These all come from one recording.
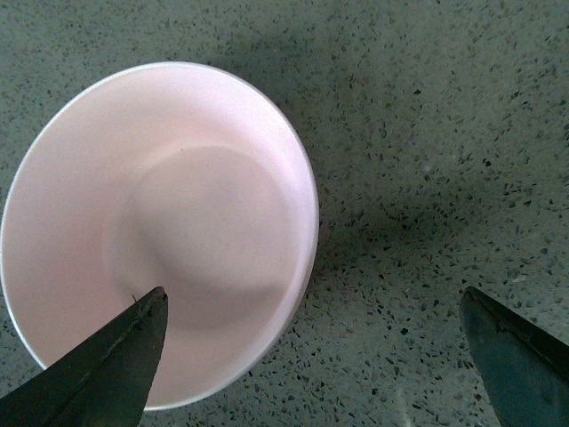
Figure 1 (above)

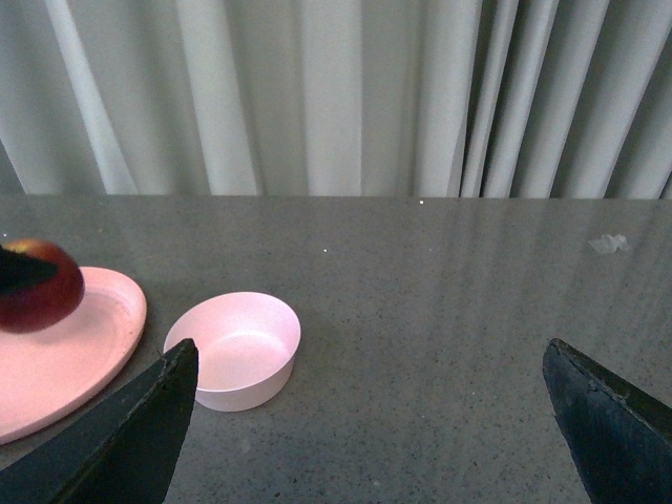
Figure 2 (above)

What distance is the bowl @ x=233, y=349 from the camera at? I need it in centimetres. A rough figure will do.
42
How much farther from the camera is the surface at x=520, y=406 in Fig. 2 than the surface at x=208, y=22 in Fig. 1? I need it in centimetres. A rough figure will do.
18
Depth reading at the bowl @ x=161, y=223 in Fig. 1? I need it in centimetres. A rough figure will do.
17
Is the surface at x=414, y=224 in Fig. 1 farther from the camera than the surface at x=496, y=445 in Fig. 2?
nope
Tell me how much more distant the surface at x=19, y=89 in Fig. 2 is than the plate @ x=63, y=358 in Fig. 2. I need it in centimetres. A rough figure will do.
25
